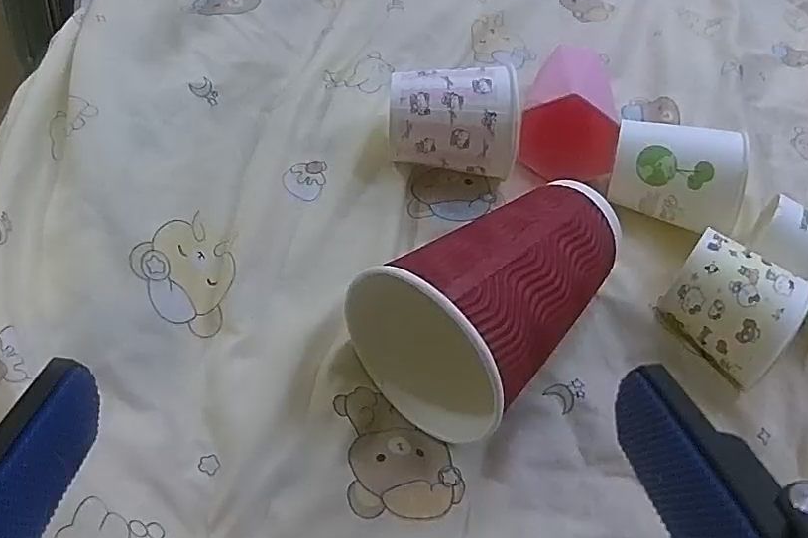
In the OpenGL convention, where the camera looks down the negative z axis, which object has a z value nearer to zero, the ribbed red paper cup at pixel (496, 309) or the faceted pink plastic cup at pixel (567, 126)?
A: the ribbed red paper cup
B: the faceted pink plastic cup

A

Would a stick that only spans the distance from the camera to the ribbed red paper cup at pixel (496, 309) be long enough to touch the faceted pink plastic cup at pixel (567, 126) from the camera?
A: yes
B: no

B

